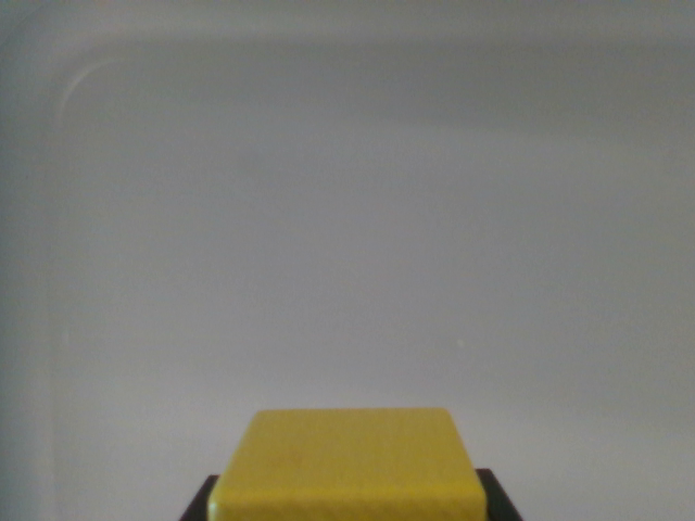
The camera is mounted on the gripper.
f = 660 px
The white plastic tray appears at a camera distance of 39 centimetres.
